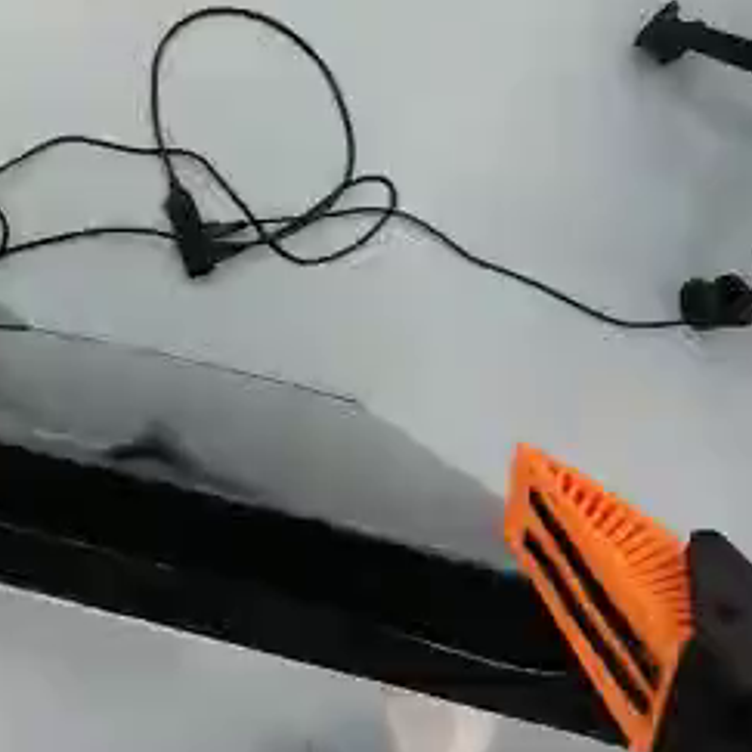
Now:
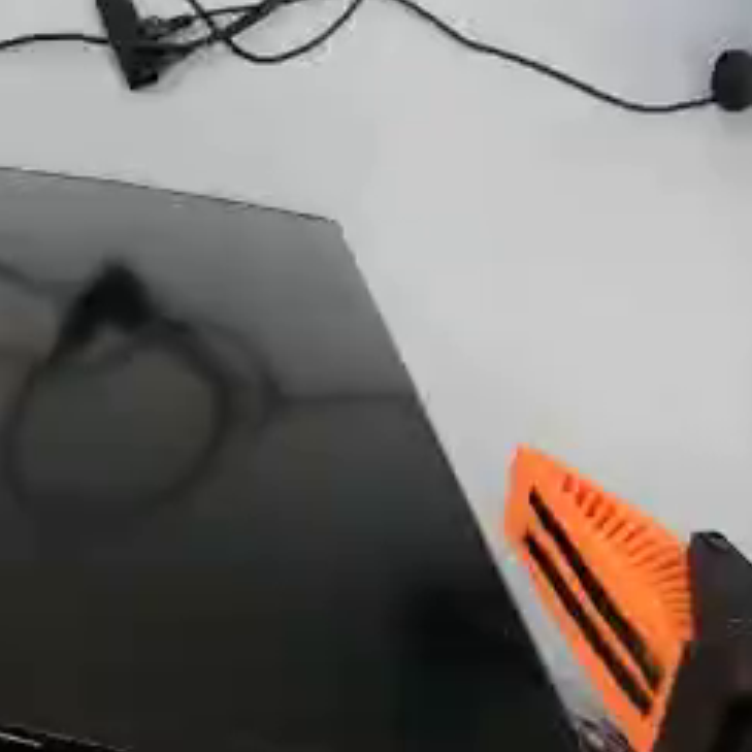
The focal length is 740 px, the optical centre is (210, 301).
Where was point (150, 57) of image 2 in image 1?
[208, 251]
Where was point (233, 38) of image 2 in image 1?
[279, 242]
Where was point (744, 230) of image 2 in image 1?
[726, 437]
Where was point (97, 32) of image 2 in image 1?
[166, 229]
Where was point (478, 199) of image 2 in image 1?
[487, 393]
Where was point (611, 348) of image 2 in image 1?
hidden
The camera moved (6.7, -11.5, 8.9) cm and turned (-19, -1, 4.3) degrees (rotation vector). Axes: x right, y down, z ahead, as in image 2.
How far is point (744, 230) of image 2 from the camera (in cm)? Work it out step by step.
In image 1: (726, 437)
Lens distortion: small
Without the rotation = (726, 437) rotated by (19, 1, -4.3) degrees = (747, 149)
Disparity in y = 149 - 230 = -81 px
Pixels from centre = 149 - 301 = -152 px
Depth = (focal length · move down - pixels from centre · move ahead) / disparity = (740 · (-11.5) - (-152) · 8.9) / (-81) = (-8510 - (-1352.8)) / (-81) = -7157.2 / (-81) = 88.4 cm
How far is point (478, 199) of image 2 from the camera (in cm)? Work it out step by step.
In image 1: (487, 393)
Lens distortion: small
Without the rotation = (487, 393) rotated by (19, 1, -4.3) degrees = (504, 122)
Disparity in y = 122 - 199 = -77 px
Pixels from centre = 122 - 301 = -179 px
Depth = (focal length · move down - pixels from centre · move ahead) / disparity = (740 · (-11.5) - (-179) · 8.9) / (-77) = (-8510 - (-1593.1)) / (-77) = -6916.9 / (-77) = 89.8 cm
